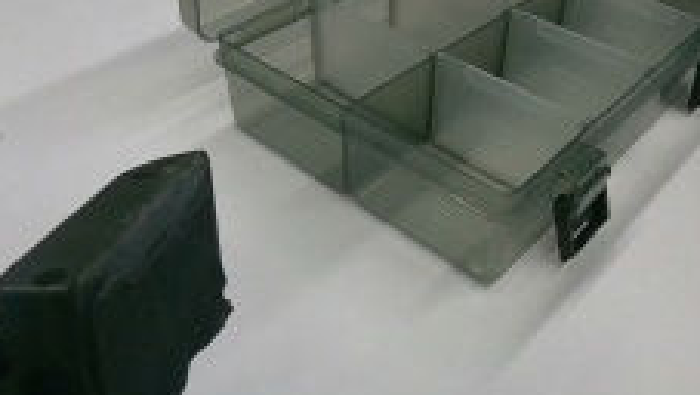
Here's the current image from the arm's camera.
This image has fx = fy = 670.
Depth estimate for point (494, 10), please. Give it in inches. Round it. Say it as you would aloud.
=> eleven inches
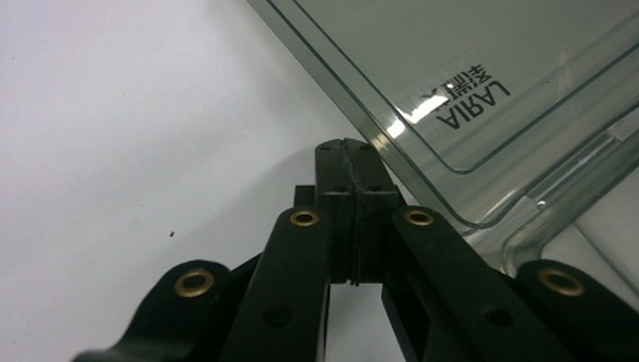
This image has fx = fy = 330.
Depth estimate for point (192, 70), please. Give it in inches. Round it. Say it as you would aloud.
=> five inches
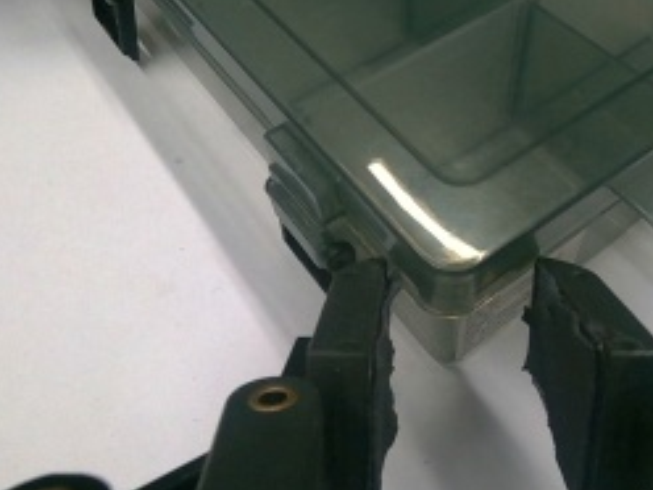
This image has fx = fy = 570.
Depth estimate for point (551, 301), please. Give it in inches. Round it. Say it as you would aloud.
=> three inches
